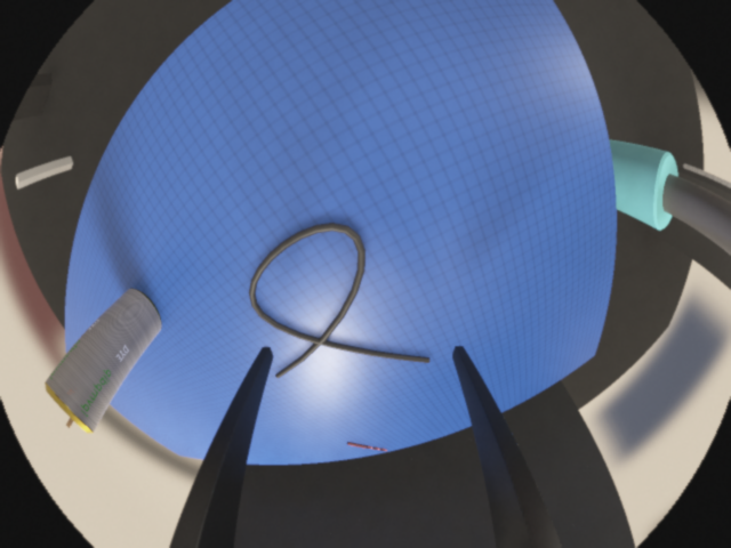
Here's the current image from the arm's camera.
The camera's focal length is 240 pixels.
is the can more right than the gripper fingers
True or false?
False
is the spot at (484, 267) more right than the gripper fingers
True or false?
True
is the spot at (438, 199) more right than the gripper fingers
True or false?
True
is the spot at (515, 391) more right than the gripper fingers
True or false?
True
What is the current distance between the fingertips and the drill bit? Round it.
Roughly 0.25 m
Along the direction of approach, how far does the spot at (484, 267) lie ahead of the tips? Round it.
Roughly 0.04 m
